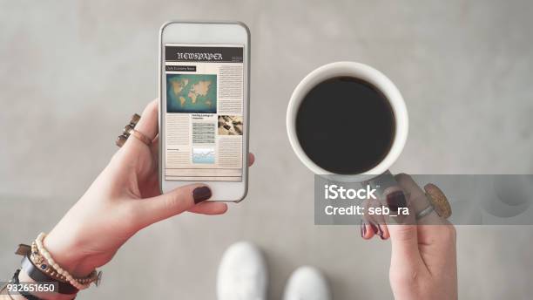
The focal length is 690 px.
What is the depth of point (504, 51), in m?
0.67
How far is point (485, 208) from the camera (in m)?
0.67
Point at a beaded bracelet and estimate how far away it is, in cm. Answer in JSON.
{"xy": [63, 272], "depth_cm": 51.5}
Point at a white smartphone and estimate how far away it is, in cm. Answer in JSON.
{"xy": [205, 107], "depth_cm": 52.6}
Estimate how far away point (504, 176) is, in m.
0.67
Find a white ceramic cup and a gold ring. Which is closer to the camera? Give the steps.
White ceramic cup: pixel (373, 81), depth ≈ 49.4 cm
Gold ring: pixel (438, 201), depth ≈ 55.3 cm
Comparison: 49.4 < 55.3
Closer: white ceramic cup
